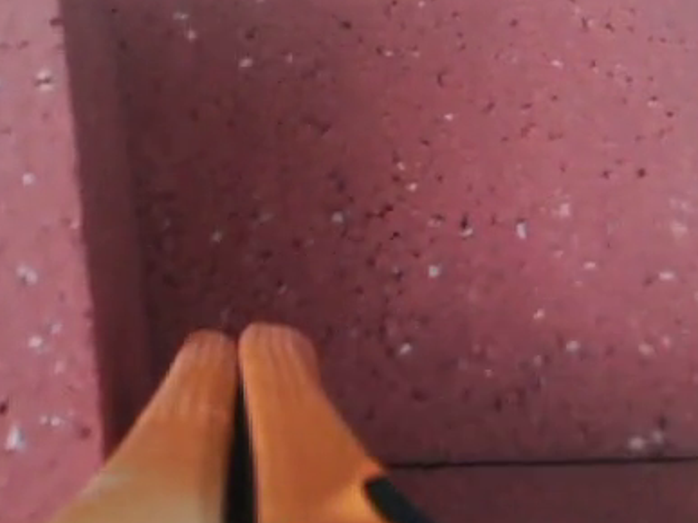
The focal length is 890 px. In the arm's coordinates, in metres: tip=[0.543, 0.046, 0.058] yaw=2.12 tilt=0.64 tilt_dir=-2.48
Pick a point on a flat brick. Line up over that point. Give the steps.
Flat brick: at (448, 125)
Going straight down, the gripper lands at: (254, 398)
Gap right in the image ≈ 0.036 m
Gap up in the image ≈ 0.051 m
Image right, in the arm's axes = (cos(yaw), sin(yaw)) = (cos(2.12), sin(2.12)) = (-0.522, 0.853)
Image up, in the arm's axes = (-sin(yaw), cos(yaw)) = (-0.853, -0.522)
Move = gap right * image right + gap up * image up = 0.036 * (-0.522, 0.853) + 0.051 * (-0.853, -0.522) = (-0.062, 0.004) m
Target = tip + move = (0.543, 0.046) + (-0.062, 0.004) = (0.481, 0.050) m
Length of the move = sqrt((-0.062)^2 + 0.004^2) = 0.062 m
Lined up already (within 0.02 m)? 0.062 >= 0.02, so no
